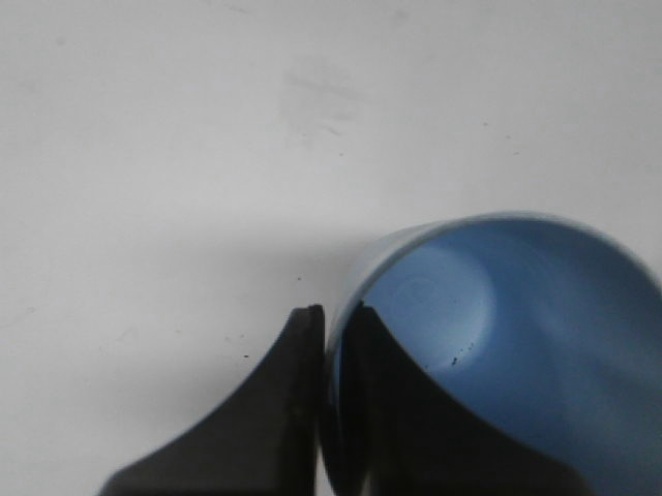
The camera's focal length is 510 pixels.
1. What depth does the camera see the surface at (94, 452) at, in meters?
0.224
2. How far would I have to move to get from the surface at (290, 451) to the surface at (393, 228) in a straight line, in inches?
7.4
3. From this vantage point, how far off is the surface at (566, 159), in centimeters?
25.8
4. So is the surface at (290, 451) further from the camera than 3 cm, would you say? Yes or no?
Yes.
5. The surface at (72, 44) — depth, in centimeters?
23.5
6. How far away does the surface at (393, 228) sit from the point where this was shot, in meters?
0.248
